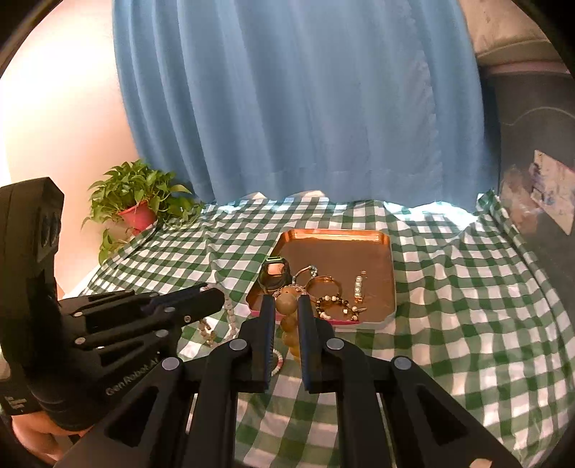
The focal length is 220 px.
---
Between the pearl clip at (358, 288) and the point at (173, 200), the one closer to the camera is the pearl clip at (358, 288).
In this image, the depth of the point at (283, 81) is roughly 49.9 cm.
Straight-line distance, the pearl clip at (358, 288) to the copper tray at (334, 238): 17.5 cm.
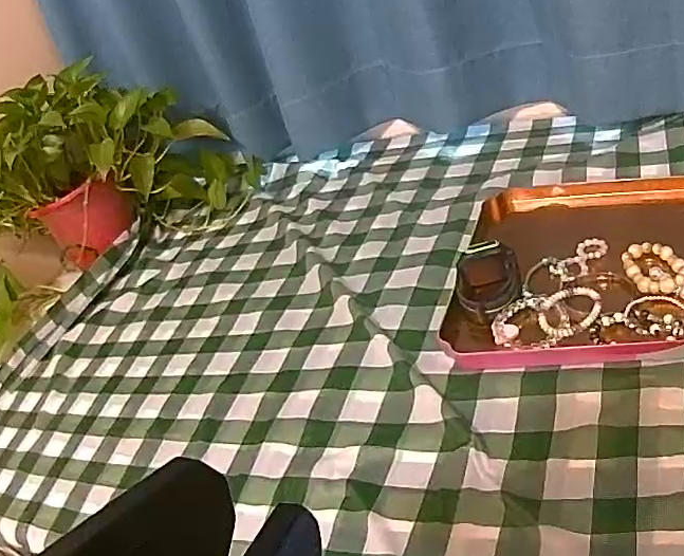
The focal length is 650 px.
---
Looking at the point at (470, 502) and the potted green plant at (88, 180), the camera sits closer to the point at (470, 502).
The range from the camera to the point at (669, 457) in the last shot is 35.5 cm.
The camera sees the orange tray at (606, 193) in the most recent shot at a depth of 62.0 cm.
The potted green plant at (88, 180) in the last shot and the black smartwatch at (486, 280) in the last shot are 57.1 cm apart.
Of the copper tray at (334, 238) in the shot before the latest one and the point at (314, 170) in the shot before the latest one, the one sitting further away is the point at (314, 170) in the shot before the latest one.
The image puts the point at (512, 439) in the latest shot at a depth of 42.1 cm.
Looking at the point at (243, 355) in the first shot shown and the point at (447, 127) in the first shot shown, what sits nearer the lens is the point at (243, 355) in the first shot shown.
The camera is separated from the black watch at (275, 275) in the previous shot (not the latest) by 40.4 cm.
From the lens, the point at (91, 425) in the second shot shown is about 63.6 cm away.
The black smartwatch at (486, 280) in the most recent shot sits 55.4 cm from the camera.
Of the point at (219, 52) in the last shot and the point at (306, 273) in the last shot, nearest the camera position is the point at (306, 273) in the last shot.
